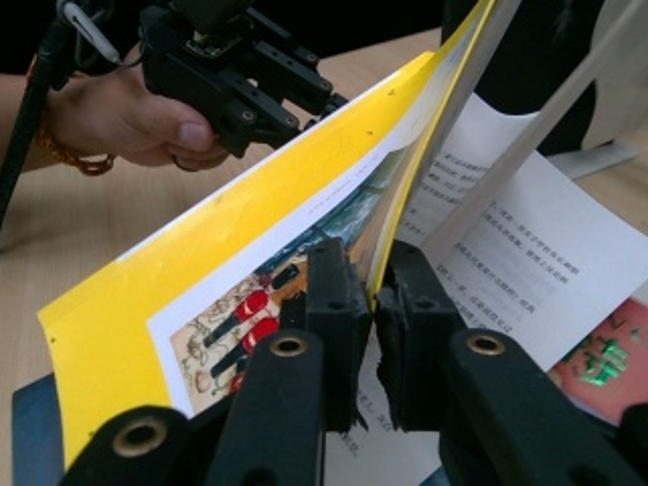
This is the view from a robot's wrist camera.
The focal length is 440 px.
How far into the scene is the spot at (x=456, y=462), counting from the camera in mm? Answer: 69
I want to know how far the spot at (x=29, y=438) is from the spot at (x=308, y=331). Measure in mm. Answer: 159
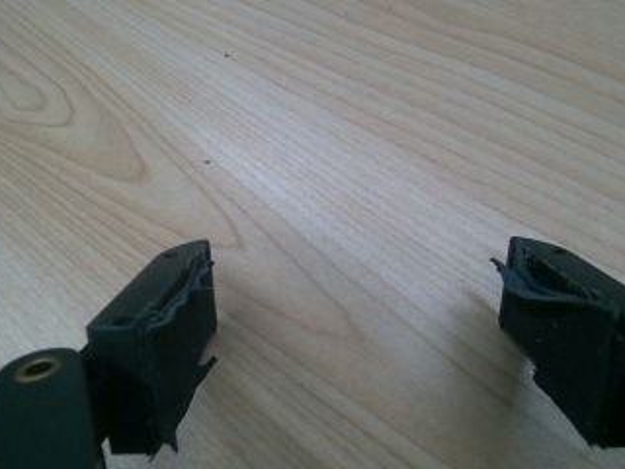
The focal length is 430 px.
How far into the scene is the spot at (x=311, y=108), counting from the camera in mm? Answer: 142
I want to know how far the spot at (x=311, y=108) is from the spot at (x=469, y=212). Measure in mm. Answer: 61
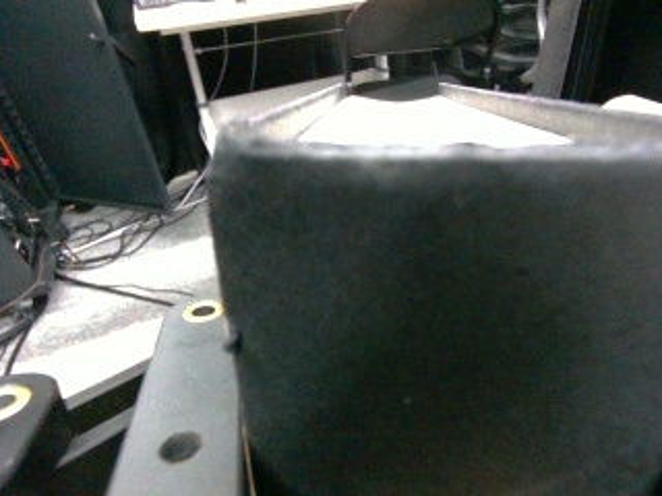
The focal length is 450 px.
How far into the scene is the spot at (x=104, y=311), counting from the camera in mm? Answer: 1419
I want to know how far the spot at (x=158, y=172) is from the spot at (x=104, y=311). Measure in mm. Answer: 474
